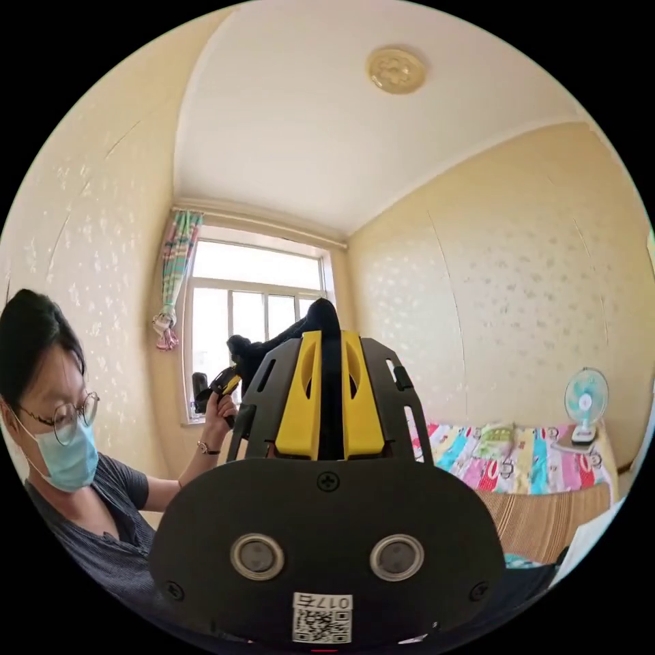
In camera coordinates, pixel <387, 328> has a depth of 2.17 meters.
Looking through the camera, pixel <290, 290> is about 2.24 meters away.
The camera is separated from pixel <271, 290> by 2.11 meters.
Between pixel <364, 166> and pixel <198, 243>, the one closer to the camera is pixel <364, 166>.
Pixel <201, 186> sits 1.41 meters from the camera.
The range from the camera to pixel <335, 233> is 2.51 meters.
